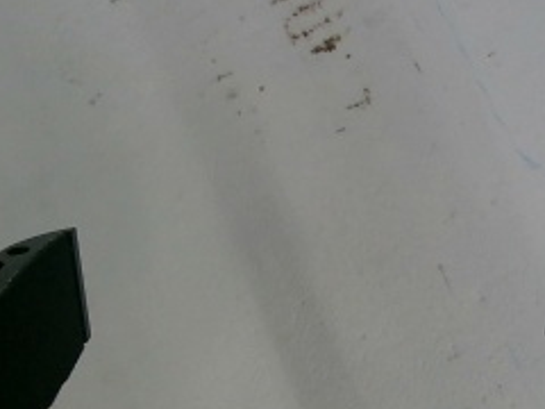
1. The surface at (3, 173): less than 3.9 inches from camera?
No
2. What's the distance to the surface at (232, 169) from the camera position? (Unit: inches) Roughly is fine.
Approximately 10 inches.
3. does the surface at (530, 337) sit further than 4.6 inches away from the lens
Yes
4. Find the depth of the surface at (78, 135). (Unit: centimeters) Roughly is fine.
About 24 centimeters from the camera.
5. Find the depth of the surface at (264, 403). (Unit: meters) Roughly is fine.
0.24 meters or so.
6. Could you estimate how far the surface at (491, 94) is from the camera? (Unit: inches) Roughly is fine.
10 inches or so.
